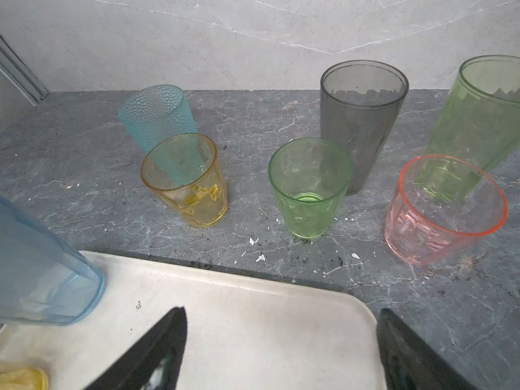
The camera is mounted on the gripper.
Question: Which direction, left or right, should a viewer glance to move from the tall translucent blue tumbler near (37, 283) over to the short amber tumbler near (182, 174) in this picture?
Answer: right

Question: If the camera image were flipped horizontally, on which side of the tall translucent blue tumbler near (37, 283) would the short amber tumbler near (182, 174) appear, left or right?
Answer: left

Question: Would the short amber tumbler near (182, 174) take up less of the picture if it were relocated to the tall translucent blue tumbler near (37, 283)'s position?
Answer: no

